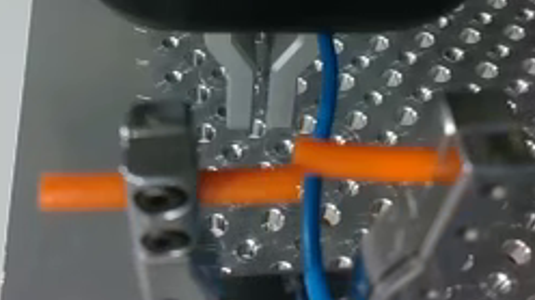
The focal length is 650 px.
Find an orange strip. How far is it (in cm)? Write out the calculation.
Position in the image: (415, 165)
Edges: (293, 156), (459, 168)
Size in the image = √((459 - 293)² + (168 - 156)²) = 166 px
True size ≈ 1.4 cm
Depth = focal length · true size / size in the image = 650 · 1.4 / 166 = 5.5 cm
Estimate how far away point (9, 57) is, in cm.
30.7
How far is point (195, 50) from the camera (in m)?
0.28
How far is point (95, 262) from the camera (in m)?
0.22
